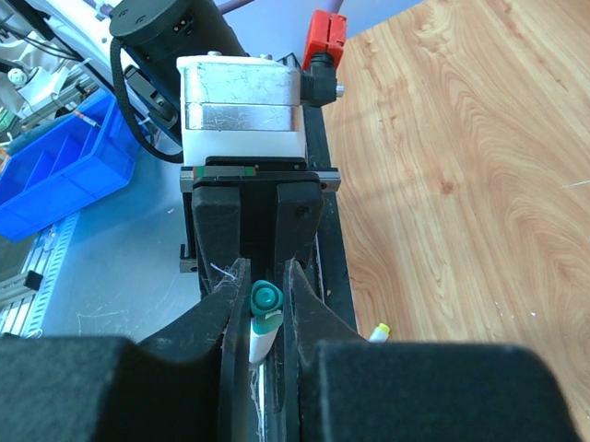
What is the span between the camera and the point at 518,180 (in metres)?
0.366

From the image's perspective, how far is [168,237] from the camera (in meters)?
0.567

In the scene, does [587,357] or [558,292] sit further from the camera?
[558,292]

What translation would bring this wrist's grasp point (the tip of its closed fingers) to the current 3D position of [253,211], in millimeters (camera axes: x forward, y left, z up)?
(48, 11, 23)

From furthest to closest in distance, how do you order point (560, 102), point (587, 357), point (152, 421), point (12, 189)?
point (12, 189)
point (560, 102)
point (587, 357)
point (152, 421)

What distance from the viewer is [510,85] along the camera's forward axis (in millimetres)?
427

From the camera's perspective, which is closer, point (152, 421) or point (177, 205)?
point (152, 421)

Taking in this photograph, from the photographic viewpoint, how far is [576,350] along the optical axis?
279mm

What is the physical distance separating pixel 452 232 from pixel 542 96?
175 millimetres

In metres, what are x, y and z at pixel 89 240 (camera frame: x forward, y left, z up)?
(0.666, 0.350, -0.034)

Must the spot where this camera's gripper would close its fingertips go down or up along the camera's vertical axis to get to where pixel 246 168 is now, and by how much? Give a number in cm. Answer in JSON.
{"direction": "up", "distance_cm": 4.4}

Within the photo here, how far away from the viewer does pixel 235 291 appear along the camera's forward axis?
0.108 m

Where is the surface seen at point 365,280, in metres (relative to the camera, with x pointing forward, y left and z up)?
(0.384, -0.068, -0.057)

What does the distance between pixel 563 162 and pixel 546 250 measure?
9.0 centimetres

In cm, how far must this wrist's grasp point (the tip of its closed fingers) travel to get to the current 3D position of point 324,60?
8.6

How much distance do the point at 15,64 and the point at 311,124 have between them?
114.1 cm

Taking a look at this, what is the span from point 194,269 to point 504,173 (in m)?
0.299

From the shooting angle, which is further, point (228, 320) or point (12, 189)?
point (12, 189)

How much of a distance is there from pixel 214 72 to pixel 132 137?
0.670 meters

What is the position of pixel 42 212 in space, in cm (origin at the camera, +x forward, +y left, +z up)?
(72.9, 47.4, 1.6)

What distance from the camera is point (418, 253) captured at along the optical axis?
374 mm

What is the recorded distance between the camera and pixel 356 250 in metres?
0.408

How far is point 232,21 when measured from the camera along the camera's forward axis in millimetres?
627

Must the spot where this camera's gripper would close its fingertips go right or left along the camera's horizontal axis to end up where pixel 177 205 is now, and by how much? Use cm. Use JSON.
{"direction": "left", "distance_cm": 16.9}

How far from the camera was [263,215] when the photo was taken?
200 mm

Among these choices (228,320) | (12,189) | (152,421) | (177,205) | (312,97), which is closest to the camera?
(152,421)

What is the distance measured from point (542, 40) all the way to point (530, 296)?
301mm
